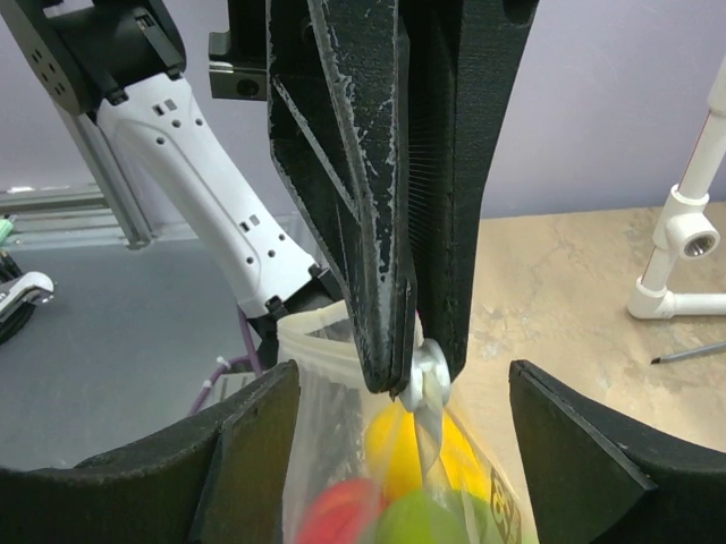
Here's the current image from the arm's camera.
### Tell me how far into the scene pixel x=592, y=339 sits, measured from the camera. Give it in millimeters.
538 millimeters

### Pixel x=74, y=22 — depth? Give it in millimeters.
358 millimeters

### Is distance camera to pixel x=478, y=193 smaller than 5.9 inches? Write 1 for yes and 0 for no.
1

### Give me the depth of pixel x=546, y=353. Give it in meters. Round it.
0.53 meters

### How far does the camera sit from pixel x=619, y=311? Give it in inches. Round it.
22 inches

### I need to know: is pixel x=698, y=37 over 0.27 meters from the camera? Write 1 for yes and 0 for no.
1

